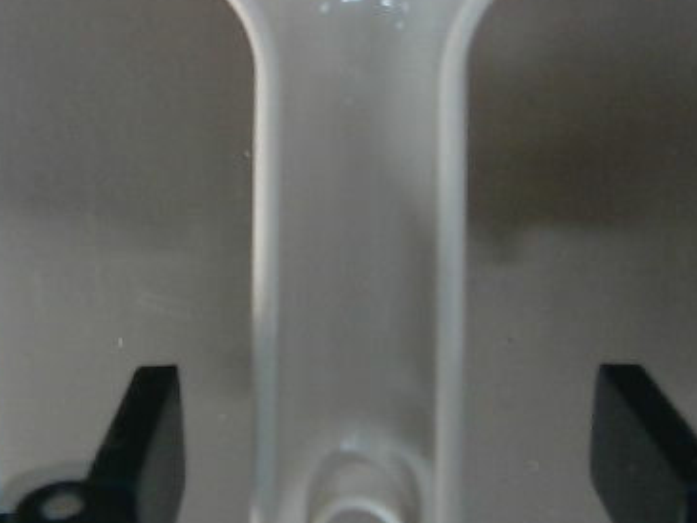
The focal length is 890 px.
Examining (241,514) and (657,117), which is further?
(241,514)

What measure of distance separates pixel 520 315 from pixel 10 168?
4.90 inches

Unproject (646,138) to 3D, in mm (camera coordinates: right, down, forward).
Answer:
(66, -27, 197)

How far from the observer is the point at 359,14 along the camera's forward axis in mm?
151

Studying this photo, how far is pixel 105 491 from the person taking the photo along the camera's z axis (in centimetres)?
10.7

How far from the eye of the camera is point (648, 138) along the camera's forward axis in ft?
0.65

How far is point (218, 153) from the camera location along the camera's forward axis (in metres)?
0.20

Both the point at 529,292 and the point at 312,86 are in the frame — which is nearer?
the point at 312,86

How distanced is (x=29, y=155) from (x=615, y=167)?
13.4 cm

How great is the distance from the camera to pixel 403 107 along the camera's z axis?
5.97 inches

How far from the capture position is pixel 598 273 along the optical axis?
0.686 feet

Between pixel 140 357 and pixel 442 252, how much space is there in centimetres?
9.8

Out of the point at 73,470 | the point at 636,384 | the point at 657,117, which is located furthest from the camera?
the point at 73,470

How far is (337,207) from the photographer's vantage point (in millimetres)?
155

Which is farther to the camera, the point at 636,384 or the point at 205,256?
the point at 205,256

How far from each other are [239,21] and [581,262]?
3.74 inches

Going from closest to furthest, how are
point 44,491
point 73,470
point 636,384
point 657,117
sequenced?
point 44,491 < point 636,384 < point 657,117 < point 73,470

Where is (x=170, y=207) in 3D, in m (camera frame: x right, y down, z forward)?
(-0.041, -0.013, 0.207)

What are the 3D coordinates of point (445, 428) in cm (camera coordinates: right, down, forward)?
(1.7, 2.9, 15.8)

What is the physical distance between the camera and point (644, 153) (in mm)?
199

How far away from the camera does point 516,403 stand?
222 mm

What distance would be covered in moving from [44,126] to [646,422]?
0.14 m

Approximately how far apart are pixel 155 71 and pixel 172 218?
1.36 inches
